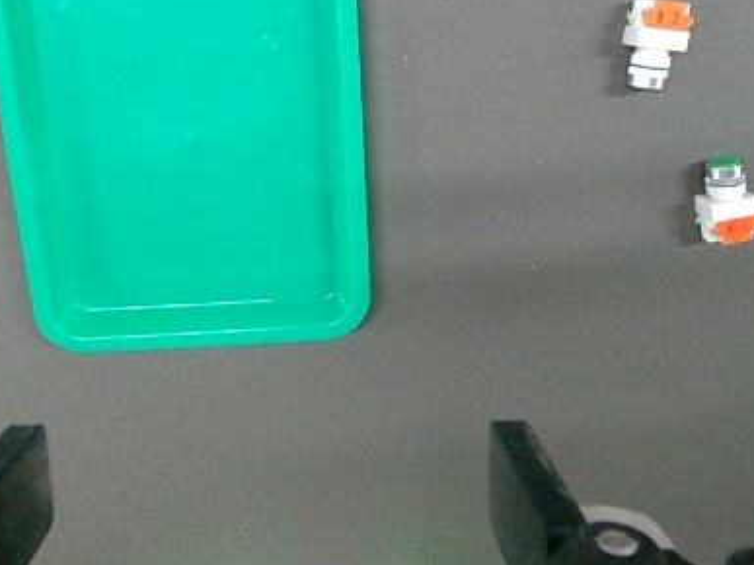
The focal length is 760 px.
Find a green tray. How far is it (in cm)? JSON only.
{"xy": [178, 57], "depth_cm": 56.4}
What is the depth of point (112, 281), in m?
0.609
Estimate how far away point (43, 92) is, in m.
0.568
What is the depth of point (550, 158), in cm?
58.6
